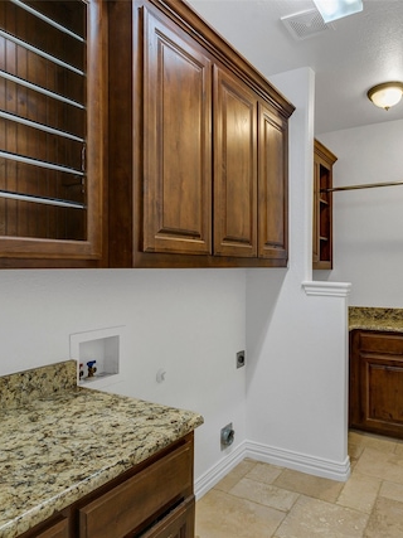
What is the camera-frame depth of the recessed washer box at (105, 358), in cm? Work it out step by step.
Edge pixels: (98, 329), (98, 388)
Actual size across the view ~ 25.7 cm
Size in the image = 388 - 329 = 59 px
Focal length ~ 390 px
Depth = focal length * actual size / size in the image = 390 * 25.7 / 59 = 169.9 cm
